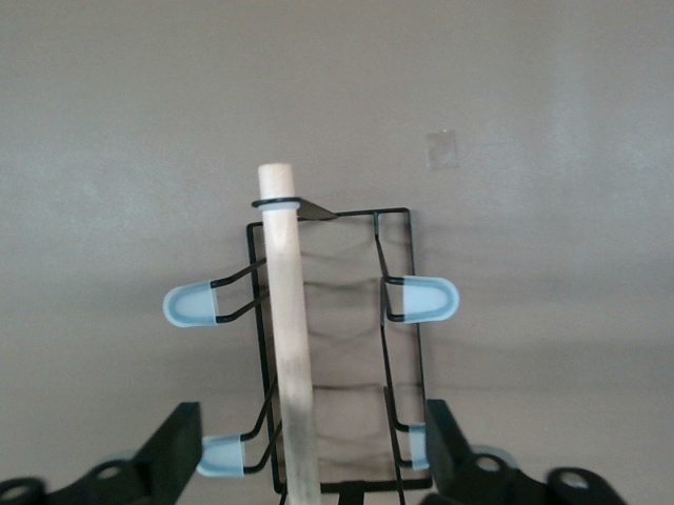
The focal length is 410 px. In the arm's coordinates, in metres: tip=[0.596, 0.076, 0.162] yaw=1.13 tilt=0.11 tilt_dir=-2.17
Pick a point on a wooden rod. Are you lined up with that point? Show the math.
Wooden rod: pixel (279, 221)
Where the gripper would land: (314, 411)
Error right in the picture ≈ -0.011 m
Error up in the picture ≈ 0.077 m
Picture right, in the arm's axes = (cos(yaw), sin(yaw)) = (cos(1.13), sin(1.13)) = (0.427, 0.904)
Picture up, in the arm's axes = (-sin(yaw), cos(yaw)) = (-0.904, 0.427)
Move = error right × picture right + error up × picture up = -0.011 × (0.427, 0.904) + 0.077 × (-0.904, 0.427) = (-0.074, 0.023) m
Target = tip + move = (0.596, 0.076) + (-0.074, 0.023) = (0.522, 0.099) m
Distance to move = √((-0.074)² + 0.023²) = 0.077 m
Lined up (within 0.02 m)? 0.077 ≥ 0.02, so no
